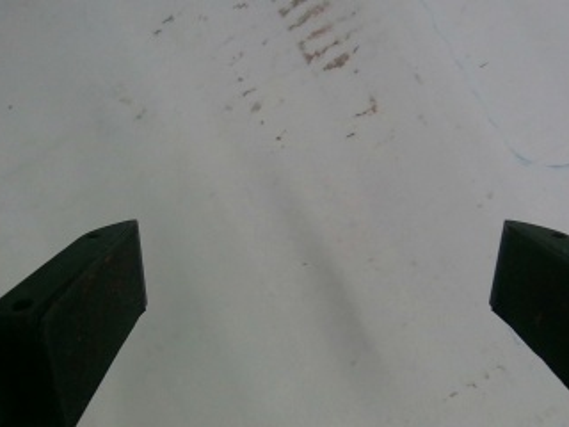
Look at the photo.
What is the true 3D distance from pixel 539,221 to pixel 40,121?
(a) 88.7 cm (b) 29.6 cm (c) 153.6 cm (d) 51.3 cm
b
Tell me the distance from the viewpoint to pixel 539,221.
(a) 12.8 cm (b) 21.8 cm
b
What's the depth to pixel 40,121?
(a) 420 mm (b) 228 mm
b
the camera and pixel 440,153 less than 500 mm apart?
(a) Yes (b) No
a
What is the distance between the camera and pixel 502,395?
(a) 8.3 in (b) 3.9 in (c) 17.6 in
a
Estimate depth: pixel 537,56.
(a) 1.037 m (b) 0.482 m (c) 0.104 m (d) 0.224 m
d
